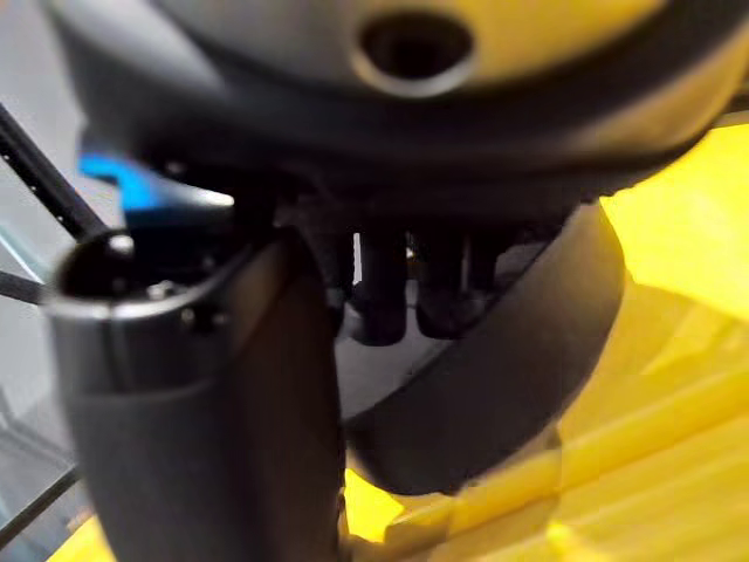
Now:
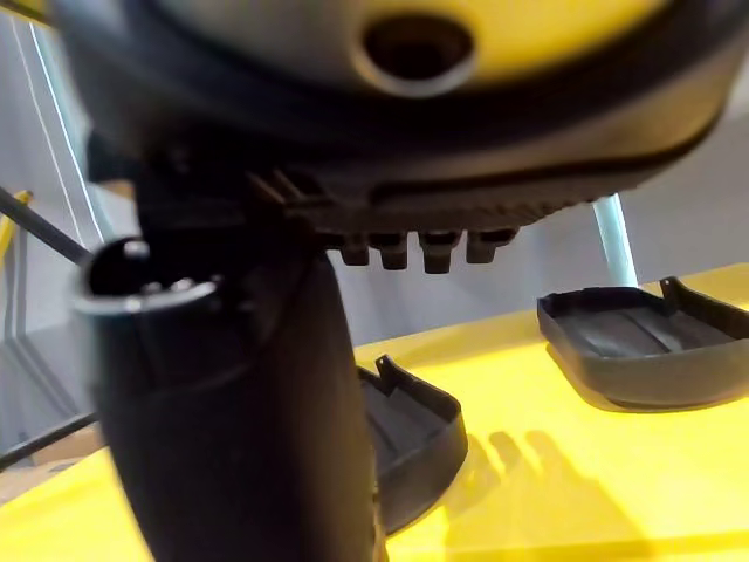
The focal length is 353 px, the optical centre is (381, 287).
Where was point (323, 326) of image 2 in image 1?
on the gripper
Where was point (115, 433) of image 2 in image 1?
on the gripper
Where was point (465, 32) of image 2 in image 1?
on the gripper
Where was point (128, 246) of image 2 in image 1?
on the gripper
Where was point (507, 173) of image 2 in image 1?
on the gripper
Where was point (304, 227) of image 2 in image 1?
on the gripper
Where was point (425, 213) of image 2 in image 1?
on the gripper
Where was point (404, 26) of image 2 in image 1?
on the gripper
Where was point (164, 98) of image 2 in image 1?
on the gripper
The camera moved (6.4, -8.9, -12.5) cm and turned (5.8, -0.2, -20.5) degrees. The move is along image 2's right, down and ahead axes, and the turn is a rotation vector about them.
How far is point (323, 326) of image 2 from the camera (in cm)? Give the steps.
In image 1: it moves with the camera, so can't triangulate
Estimated depth ≈ 6.6 cm
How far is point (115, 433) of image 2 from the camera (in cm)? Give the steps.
In image 1: it moves with the camera, so can't triangulate
Estimated depth ≈ 4.8 cm
